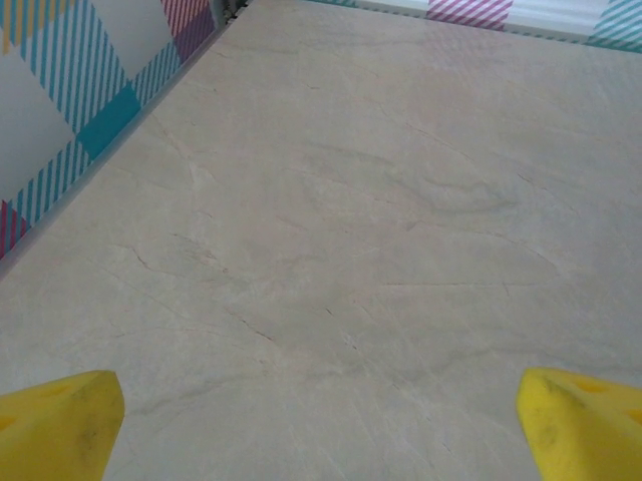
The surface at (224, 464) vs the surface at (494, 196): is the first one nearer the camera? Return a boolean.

True

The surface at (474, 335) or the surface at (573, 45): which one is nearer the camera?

Pretty sure it's the surface at (474, 335).

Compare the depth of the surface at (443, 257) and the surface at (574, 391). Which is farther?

It's the surface at (443, 257).

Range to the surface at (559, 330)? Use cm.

Roughly 24.0 centimeters.

